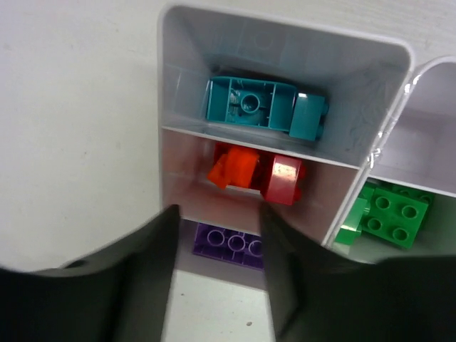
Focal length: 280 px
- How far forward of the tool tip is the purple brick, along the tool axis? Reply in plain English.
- In the pointing direction, the distance still to close between the jaws and the purple brick is 0.6 inches.
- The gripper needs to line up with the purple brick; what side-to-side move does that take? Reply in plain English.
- The left-right offset of the purple brick with respect to the end effector is 0.2 inches left.
